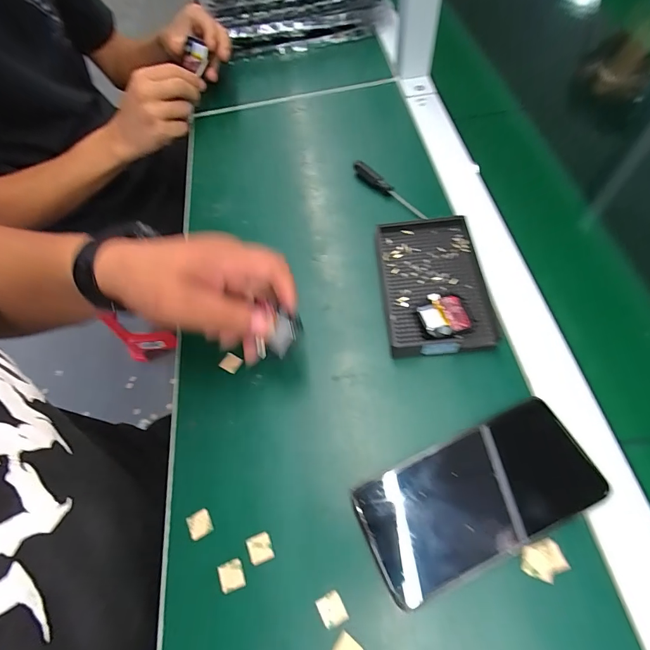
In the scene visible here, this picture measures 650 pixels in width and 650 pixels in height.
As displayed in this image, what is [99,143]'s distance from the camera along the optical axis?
0.515 meters

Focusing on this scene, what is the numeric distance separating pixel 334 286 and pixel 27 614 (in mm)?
307

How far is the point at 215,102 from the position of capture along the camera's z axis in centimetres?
51.4

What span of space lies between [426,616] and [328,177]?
0.420 meters

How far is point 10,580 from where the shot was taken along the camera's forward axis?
18.8 cm

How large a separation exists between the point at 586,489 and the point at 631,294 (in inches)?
40.71

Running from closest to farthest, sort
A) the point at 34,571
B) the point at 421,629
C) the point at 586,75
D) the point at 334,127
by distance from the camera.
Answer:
the point at 34,571
the point at 421,629
the point at 334,127
the point at 586,75

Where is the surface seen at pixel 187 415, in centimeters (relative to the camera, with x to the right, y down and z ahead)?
(-11.9, 7.8, 31.7)

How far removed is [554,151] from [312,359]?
0.723 m

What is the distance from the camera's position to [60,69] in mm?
608

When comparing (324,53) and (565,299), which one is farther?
(565,299)

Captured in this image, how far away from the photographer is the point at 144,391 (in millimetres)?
1142

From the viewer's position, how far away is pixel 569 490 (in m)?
0.246

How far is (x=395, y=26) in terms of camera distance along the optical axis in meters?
0.529

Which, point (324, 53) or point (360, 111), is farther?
point (324, 53)

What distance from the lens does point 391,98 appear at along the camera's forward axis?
50.7 cm

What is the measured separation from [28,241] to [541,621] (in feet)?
1.530

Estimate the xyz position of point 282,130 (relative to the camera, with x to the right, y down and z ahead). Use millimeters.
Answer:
(-58, -270, 507)

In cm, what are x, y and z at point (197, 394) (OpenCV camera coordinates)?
(-11.3, 6.1, 32.3)

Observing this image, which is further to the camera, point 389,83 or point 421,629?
point 389,83

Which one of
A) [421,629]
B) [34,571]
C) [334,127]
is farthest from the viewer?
[334,127]

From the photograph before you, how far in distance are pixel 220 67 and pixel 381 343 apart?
0.469 meters

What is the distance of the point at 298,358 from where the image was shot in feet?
1.091
